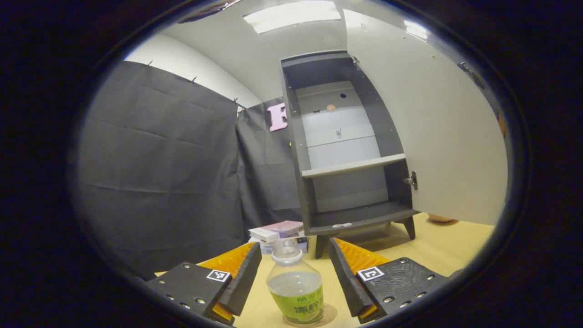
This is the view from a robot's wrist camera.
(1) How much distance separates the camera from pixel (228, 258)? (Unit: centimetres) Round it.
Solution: 9 cm.
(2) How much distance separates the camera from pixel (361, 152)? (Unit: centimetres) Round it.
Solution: 53 cm.
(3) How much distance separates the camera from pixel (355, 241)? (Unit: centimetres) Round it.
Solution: 38 cm.
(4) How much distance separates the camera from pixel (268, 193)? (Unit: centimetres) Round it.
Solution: 86 cm.
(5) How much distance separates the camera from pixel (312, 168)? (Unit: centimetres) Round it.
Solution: 57 cm.
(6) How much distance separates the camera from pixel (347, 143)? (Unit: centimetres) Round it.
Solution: 55 cm.
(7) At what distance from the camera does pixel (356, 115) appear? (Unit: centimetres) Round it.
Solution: 55 cm.
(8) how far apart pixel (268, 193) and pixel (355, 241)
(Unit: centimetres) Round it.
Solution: 59 cm.
